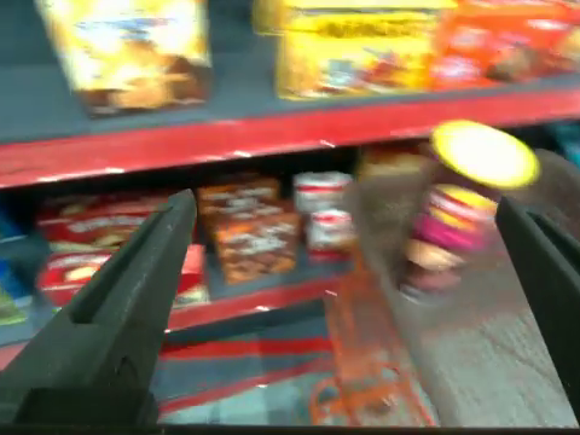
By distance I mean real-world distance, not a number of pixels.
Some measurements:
Q: How far is the point at (16, 99) away from the point at (79, 220)?
A: 27.8 cm
Q: In terms of distance from the camera, does the point at (288, 92) exceed the point at (233, 169)? Answer yes or no.
A: No
Q: Camera distance of the point at (550, 207)?
A: 52.7 cm
